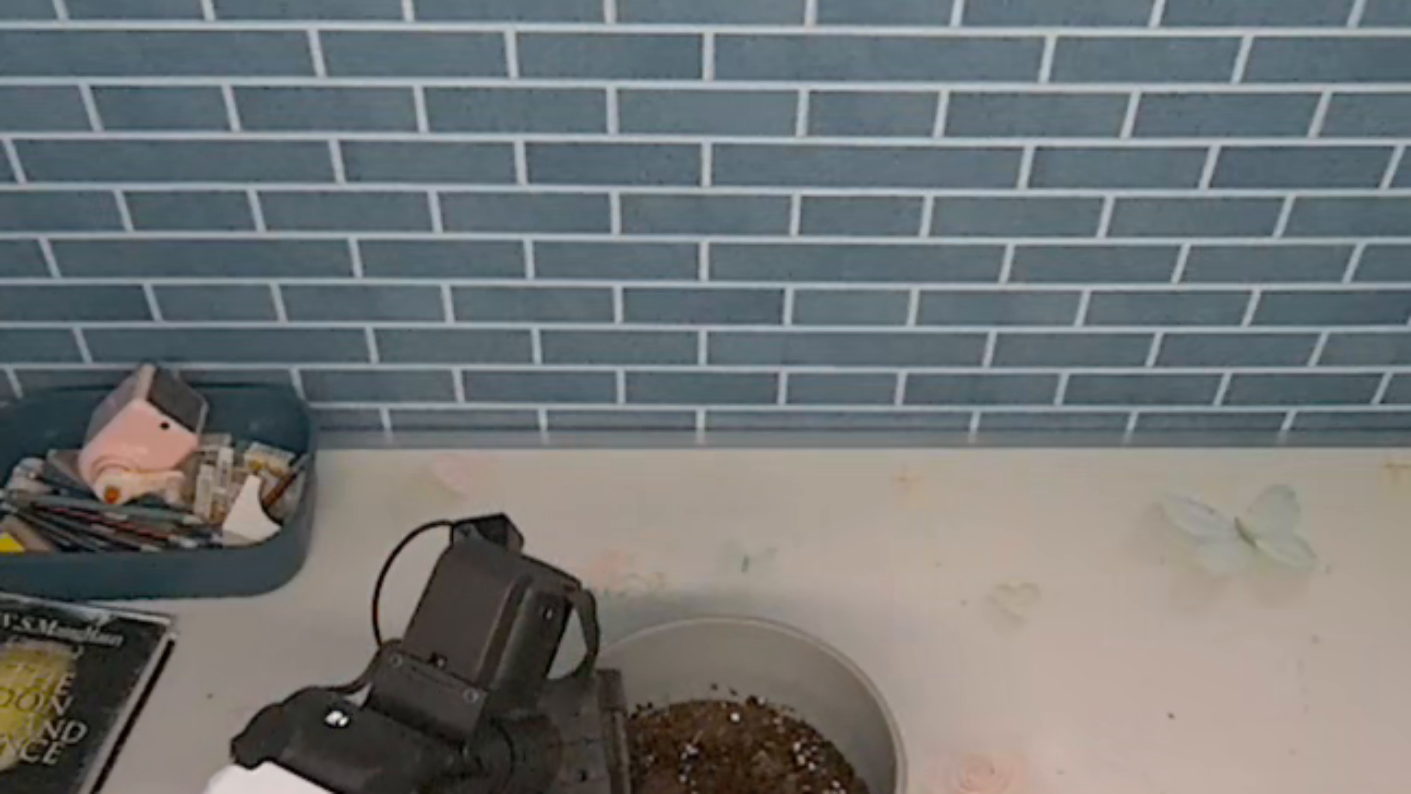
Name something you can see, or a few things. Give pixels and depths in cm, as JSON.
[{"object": "teal stationery tray", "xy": [77, 496], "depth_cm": 115.0}]
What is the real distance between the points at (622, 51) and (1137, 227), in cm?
38.1
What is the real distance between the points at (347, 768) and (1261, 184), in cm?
79.8
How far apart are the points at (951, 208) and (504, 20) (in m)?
0.325
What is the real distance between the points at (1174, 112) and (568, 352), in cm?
45.8
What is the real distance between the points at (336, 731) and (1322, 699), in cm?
74.8
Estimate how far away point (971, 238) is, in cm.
112.8
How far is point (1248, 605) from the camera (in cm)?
115.7
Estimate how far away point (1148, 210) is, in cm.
110.5
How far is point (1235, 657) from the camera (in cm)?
114.5
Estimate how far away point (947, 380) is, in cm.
123.0
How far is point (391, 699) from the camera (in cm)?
65.9
